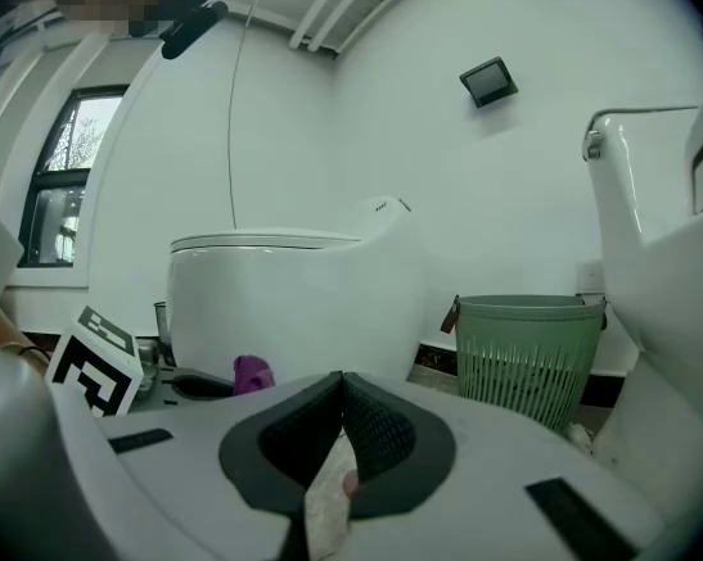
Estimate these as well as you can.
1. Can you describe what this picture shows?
A wide-angle view from a gripper with dark jaws in a white-walled room, with a white toilet, a green slatted basket, a purple cloth-like item and a block with black-and-white markers.
2. Which sits in front relative to the camera, pixel (413,229) or pixel (351,289)?
pixel (351,289)
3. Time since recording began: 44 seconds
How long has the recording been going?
44 seconds
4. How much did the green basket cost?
The photo can't tell me that.
5. How far from pixel (413,229) is the purple cloth located at (251,372)? In metres, please. Leave out the unit.
0.47
